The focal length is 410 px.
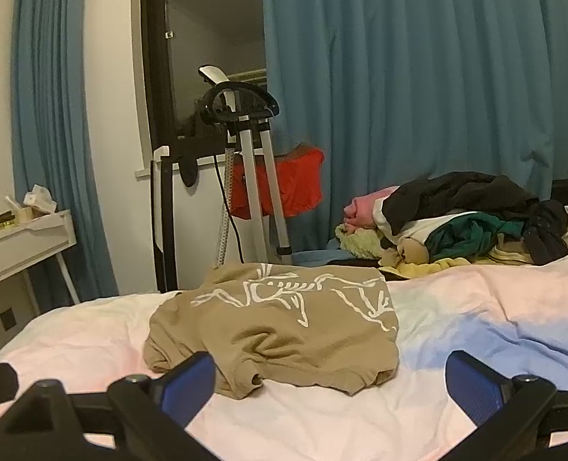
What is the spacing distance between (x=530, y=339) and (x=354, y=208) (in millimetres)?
1010

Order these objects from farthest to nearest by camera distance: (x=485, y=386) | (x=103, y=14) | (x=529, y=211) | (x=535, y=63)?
(x=103, y=14), (x=535, y=63), (x=529, y=211), (x=485, y=386)

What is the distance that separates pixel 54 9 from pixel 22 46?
0.239m

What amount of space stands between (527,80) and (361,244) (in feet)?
3.115

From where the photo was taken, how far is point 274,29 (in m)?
1.436

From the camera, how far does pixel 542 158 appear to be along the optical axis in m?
1.346

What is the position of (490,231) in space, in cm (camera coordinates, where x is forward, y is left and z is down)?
(109.6, -60.5, -0.5)

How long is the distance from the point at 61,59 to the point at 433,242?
1786 millimetres

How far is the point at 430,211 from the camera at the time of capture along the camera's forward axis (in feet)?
3.784

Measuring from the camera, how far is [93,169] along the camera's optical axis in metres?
1.791

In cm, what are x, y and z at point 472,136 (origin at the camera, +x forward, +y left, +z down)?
(144.7, -72.6, -38.0)

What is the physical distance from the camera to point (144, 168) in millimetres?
1773

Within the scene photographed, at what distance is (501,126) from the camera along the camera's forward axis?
1386 millimetres

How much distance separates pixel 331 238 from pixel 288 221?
0.655 ft

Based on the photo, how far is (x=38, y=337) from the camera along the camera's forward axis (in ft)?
1.850

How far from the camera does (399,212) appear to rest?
119.1 centimetres

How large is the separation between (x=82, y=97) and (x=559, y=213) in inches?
78.46

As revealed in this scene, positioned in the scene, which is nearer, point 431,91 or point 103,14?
point 431,91

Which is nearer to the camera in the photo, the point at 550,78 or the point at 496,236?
the point at 496,236

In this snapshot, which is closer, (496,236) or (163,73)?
(496,236)

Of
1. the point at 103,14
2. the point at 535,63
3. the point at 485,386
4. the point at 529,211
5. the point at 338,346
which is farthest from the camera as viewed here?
the point at 103,14

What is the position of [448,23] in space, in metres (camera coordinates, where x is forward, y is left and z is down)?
(1.364, -0.618, -0.828)

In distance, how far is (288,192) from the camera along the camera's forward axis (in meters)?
1.283
